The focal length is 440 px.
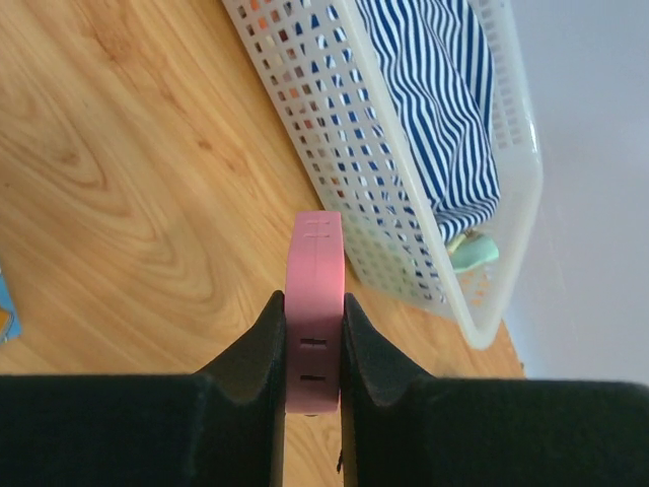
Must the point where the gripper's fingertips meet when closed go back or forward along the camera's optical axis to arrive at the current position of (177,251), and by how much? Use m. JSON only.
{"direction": "forward", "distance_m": 0.092}

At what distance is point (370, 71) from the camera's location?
20.5cm

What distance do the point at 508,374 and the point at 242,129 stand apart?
58.3cm

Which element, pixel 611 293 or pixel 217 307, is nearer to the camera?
pixel 217 307

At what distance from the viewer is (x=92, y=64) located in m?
0.210

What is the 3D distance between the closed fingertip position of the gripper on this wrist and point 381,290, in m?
0.203

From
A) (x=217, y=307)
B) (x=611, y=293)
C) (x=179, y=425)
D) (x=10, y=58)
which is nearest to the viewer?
(x=179, y=425)

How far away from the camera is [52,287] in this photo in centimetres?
19.1

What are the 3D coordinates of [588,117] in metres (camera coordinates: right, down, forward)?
(0.264, -0.126, 0.438)

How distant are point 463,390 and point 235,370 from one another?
0.058m

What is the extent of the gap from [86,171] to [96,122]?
26 mm

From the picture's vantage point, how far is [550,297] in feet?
2.062

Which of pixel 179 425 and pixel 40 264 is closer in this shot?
pixel 179 425

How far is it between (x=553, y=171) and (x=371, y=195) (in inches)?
12.57

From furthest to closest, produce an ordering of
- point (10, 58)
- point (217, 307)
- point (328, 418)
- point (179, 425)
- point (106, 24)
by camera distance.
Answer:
point (328, 418) > point (217, 307) > point (106, 24) > point (10, 58) > point (179, 425)

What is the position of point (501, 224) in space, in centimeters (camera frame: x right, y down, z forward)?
(16.2, -1.7, 40.2)

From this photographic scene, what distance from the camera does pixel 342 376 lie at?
103 millimetres

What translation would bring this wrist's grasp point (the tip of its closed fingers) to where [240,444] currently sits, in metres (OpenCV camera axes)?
(-0.007, 0.004, -0.097)

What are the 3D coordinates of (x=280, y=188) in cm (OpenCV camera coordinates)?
(-3.1, -3.8, 30.6)

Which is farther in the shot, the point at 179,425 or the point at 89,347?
the point at 89,347

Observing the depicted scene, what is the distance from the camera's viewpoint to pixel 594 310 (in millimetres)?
611

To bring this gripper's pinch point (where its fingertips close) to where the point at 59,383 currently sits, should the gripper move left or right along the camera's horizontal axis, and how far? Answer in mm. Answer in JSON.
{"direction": "left", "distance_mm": 18}

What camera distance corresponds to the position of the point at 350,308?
12.8 cm

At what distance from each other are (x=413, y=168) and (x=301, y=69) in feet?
0.283

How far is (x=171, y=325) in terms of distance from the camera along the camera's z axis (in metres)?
0.236

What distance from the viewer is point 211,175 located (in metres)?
0.261

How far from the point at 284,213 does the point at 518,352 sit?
60.3 cm
